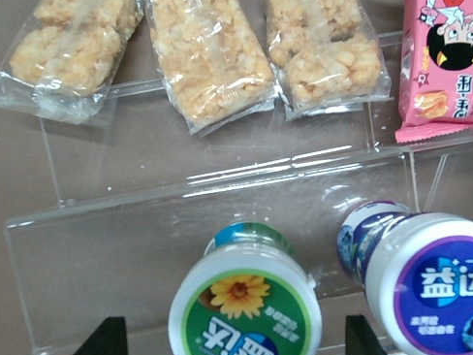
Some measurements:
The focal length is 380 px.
Q1. Is the blue-topped bottle seen at (446, 288) found on the right side of the jaws from the camera's view? Write 1 for yes and 0 for no.
A1. 1

Q2. What's the straight-line gap from fingertip to the green gum seen at (244, 322)? Tell me briefly.
A2. Close to 2.6 centimetres.

Q3. Check the wrist cam and decide if the hand goes up or down to aim at the blue-topped bottle seen at (446, 288). Tell me briefly.
A3. Up, in the camera frame.

